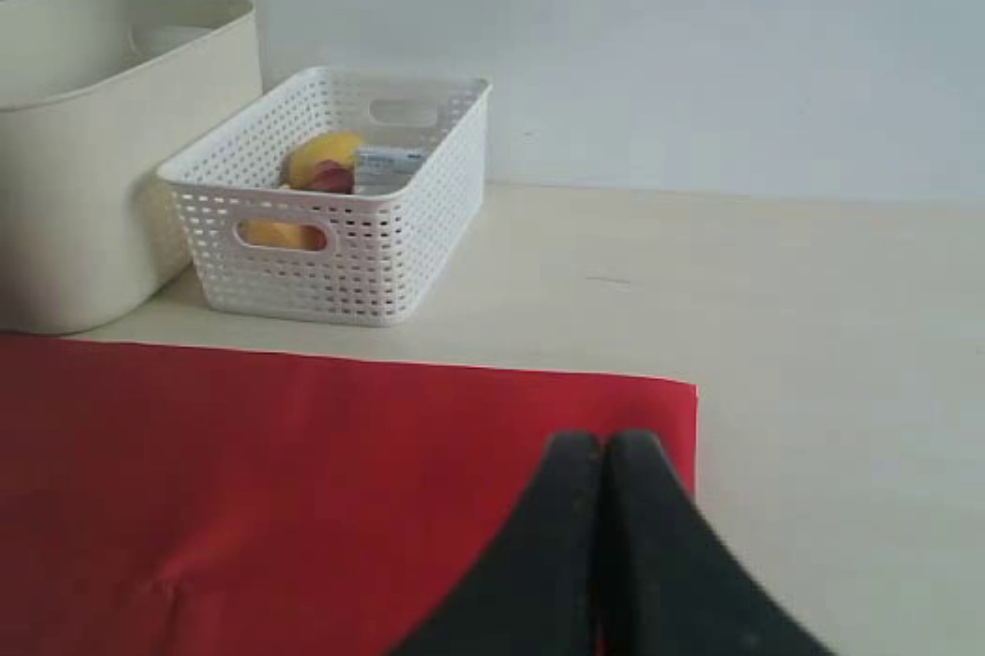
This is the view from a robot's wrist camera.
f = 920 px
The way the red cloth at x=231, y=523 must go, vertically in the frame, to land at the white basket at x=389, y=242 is up.
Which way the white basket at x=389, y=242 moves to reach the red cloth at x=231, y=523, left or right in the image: left.
